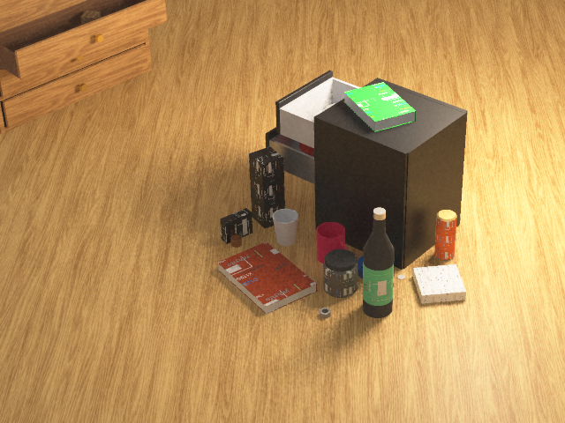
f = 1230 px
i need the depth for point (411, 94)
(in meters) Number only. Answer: 3.28
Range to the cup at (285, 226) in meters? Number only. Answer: 3.29
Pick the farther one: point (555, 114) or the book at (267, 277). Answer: point (555, 114)
